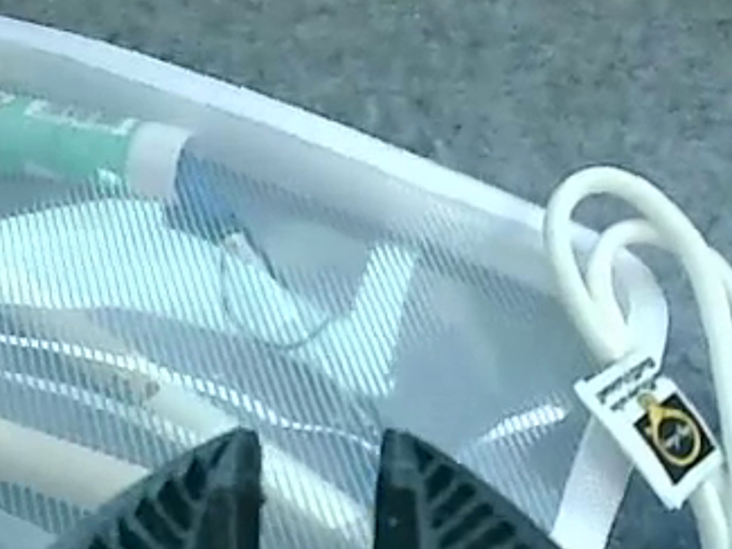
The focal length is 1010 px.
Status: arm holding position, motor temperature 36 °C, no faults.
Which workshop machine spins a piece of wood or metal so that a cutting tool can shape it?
A lathe
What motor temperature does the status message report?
36 °C
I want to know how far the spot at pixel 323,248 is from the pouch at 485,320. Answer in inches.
about 1.8 in
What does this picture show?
A see-through mesh bag with several items inside lies on a grey surface, with a white looped cord at one end and dark gripper fingers at the bottom edge.
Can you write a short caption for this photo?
Gripper above a filled mesh bag
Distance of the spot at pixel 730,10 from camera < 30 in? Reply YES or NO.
YES
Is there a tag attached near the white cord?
Yes, a small tag hangs by the white cord.
